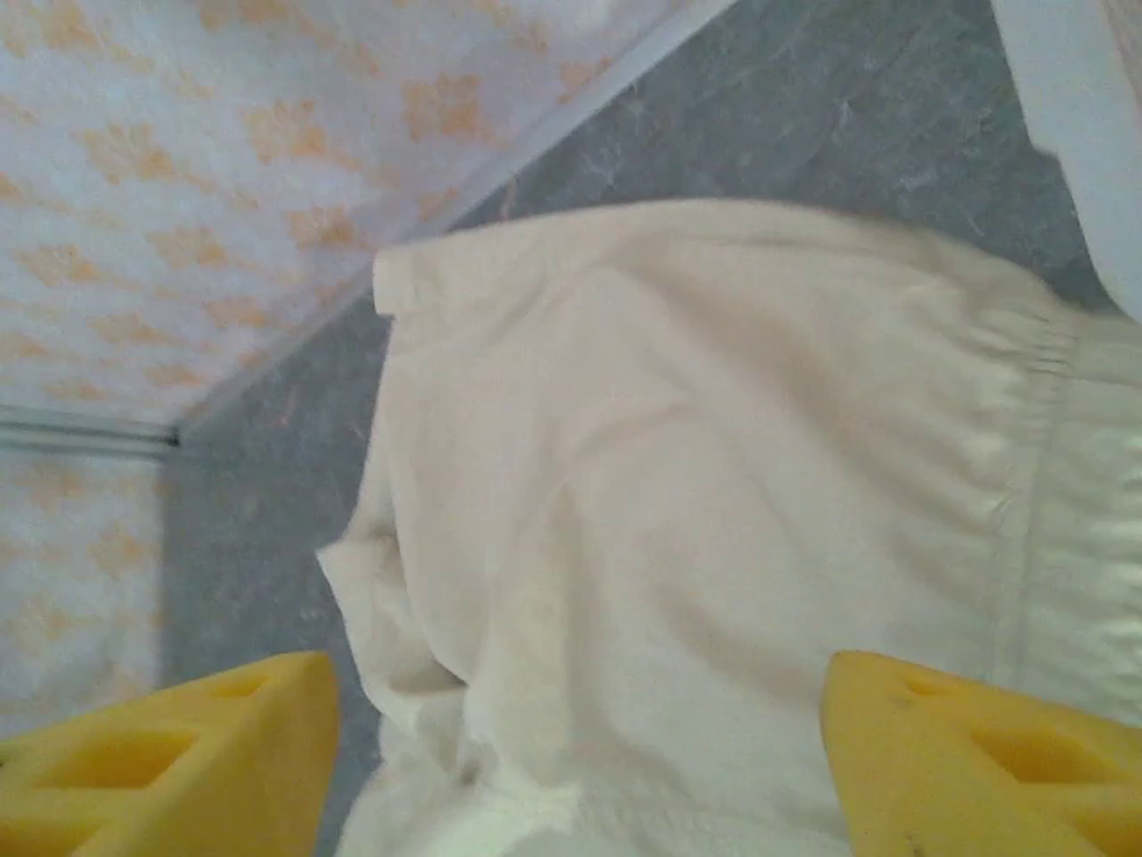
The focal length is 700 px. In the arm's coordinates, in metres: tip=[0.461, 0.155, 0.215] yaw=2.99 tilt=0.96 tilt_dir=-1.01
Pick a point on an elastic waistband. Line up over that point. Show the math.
Elastic waistband: at (1035, 482)
Going straight down, the gripper lands at: (947, 622)
Offset right in the image ≈ 0.026 m
Offset up in the image ≈ 0.041 m
Image right, in the arm's axes = (cos(yaw), sin(yaw)) = (cos(2.99), sin(2.99)) = (-0.989, 0.151)
Image up, in the arm's axes = (-sin(yaw), cos(yaw)) = (-0.151, -0.989)
Move = offset right × image right + offset up × image up = 0.026 × (-0.989, 0.151) + 0.041 × (-0.151, -0.989) = (-0.032, -0.037) m
New position = tip + move = (0.461, 0.155) + (-0.032, -0.037) = (0.429, 0.118) m
Length of the move = √((-0.032)² + (-0.037)²) = 0.049 m
Already lined up (within 0.02 m)? 0.049 ≥ 0.02, so no
